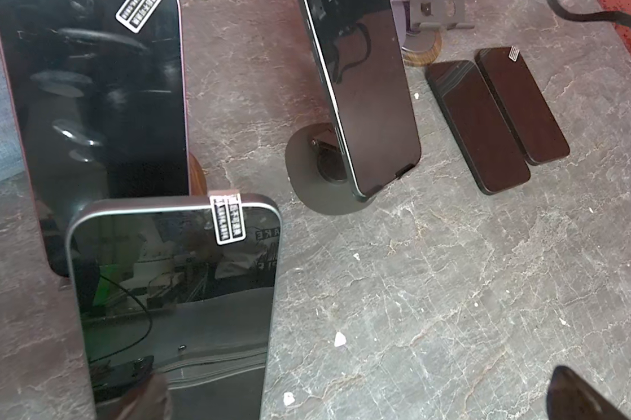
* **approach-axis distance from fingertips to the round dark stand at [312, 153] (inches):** 9.4
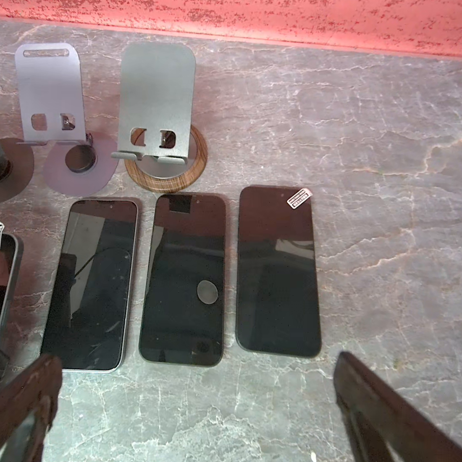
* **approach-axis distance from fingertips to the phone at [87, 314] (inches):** 4.8
